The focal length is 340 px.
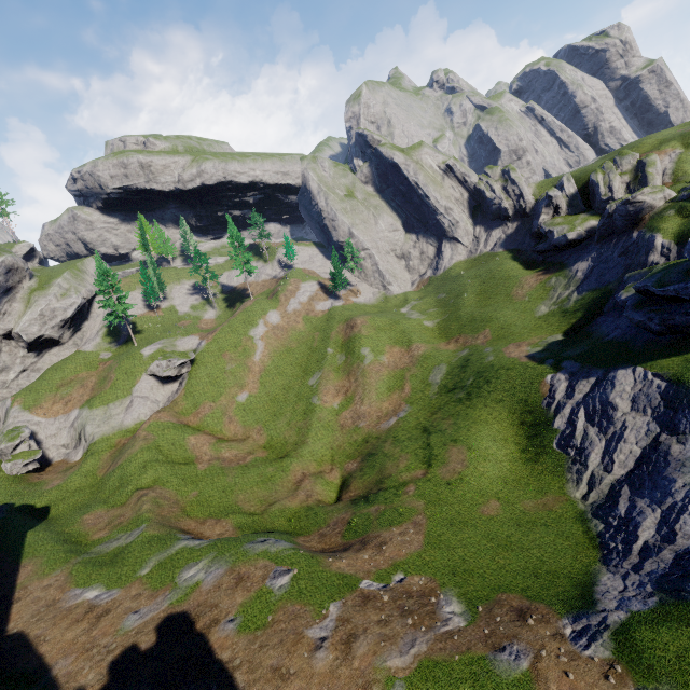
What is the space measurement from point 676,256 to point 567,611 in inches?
1484

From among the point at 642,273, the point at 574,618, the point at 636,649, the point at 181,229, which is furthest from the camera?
the point at 181,229

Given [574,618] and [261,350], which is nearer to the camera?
[574,618]

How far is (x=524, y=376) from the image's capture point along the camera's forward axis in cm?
3709

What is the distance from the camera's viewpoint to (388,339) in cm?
5669

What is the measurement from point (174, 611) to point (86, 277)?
73.2 m

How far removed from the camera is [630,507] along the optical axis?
22.5 metres

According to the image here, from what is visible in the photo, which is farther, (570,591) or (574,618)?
(570,591)

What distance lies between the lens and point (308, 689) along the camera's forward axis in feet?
51.5

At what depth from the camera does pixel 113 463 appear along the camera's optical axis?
140ft

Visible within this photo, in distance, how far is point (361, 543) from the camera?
2667 centimetres

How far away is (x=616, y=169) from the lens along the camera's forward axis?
5397 cm

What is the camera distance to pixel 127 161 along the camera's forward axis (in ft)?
248

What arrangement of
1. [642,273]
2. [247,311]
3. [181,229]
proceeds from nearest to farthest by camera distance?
[642,273]
[247,311]
[181,229]

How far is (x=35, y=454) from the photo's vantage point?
1747 inches

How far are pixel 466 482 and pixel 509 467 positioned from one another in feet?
14.2

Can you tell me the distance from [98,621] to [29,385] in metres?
51.2

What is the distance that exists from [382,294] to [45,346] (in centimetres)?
6444

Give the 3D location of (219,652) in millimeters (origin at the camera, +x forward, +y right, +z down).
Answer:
(18203, -6627, 16241)

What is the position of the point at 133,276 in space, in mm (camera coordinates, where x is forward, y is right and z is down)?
(74625, -45824, -14808)

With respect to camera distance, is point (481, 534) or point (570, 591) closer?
point (570, 591)

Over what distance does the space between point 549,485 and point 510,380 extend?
12523mm

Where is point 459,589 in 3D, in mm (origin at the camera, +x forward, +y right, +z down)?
(20734, 6901, 14676)
